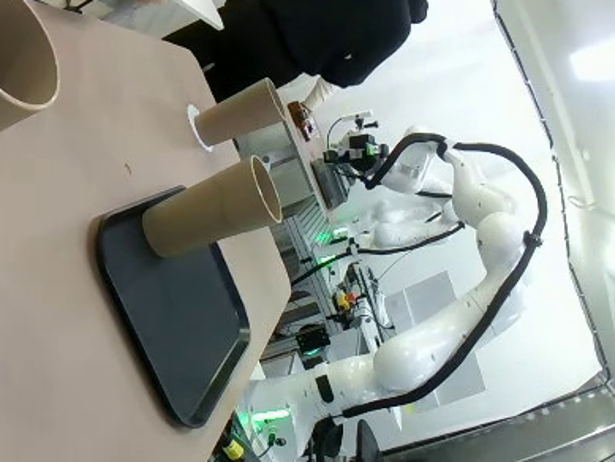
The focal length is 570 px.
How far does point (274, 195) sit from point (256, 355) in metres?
0.327

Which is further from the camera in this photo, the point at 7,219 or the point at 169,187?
the point at 169,187

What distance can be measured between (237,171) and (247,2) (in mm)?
1394

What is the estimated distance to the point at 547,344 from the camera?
3.608 metres

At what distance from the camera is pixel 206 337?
0.744 metres

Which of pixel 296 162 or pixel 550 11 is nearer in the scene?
pixel 296 162

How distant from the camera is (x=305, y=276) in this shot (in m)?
2.600

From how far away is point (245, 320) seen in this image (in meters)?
0.890

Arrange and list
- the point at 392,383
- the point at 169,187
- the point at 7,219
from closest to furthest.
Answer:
the point at 7,219, the point at 169,187, the point at 392,383

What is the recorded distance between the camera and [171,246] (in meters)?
0.681

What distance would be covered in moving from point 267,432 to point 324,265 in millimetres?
1480

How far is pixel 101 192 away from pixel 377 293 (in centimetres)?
282.6

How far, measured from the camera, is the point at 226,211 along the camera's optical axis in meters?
0.649

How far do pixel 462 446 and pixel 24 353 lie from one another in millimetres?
4323

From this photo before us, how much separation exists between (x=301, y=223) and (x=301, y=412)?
169.5 centimetres

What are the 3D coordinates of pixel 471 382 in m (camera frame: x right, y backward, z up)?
(0.765, -2.493, -0.668)

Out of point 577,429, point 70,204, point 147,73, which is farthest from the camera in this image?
point 577,429

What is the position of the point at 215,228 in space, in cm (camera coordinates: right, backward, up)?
(-10.6, -66.3, 0.3)

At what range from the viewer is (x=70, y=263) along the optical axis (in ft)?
1.678

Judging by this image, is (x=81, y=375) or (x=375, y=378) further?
(x=375, y=378)

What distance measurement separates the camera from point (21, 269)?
0.437 m

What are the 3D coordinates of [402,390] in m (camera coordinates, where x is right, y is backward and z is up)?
(0.187, -1.065, -0.300)

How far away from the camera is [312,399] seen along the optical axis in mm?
1132
